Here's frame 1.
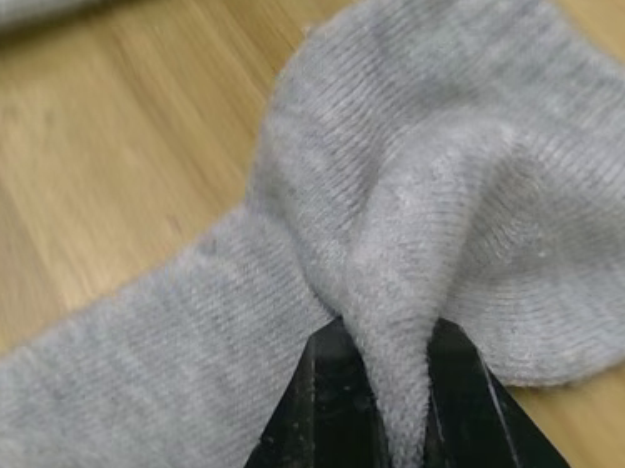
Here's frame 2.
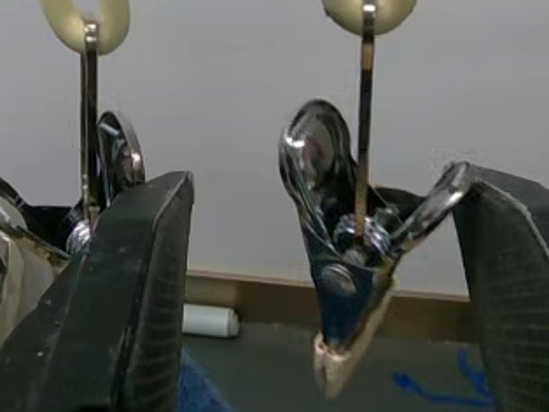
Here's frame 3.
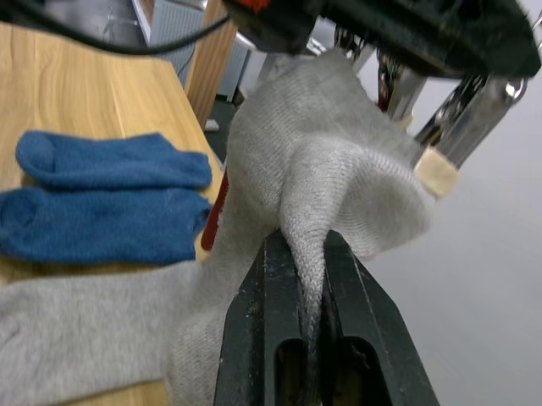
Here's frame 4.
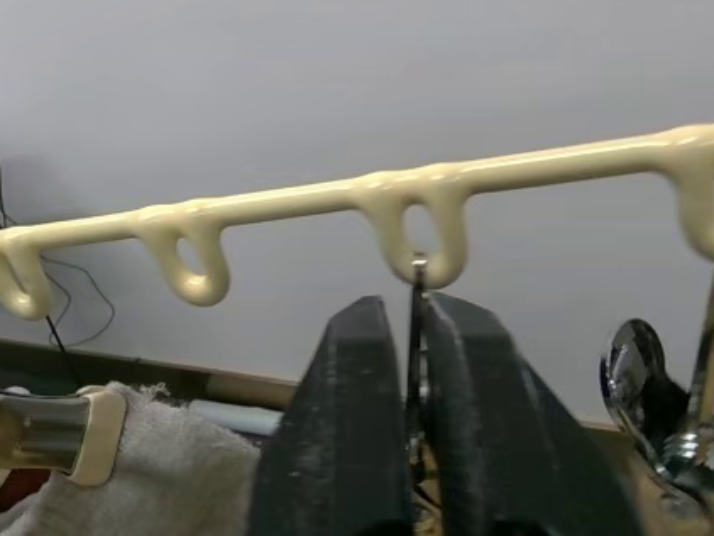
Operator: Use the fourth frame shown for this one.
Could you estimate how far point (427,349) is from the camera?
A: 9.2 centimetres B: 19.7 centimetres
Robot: A
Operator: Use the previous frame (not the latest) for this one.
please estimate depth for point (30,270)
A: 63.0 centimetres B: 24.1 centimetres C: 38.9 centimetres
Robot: B
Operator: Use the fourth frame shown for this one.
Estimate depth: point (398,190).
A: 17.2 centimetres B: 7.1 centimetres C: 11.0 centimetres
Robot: C
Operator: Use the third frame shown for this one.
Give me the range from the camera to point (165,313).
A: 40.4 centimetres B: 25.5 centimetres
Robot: B
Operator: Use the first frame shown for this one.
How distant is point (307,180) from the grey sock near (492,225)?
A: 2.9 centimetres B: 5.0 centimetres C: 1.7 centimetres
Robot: A
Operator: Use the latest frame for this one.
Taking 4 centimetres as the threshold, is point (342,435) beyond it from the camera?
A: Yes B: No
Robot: A
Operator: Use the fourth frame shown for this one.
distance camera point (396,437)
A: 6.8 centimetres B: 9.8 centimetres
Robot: A
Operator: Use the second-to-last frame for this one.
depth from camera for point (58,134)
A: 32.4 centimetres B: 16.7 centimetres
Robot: A
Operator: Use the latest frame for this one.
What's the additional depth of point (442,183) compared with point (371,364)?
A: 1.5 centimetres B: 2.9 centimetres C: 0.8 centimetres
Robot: B
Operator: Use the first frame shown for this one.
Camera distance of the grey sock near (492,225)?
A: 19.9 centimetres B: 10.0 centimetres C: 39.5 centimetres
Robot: B
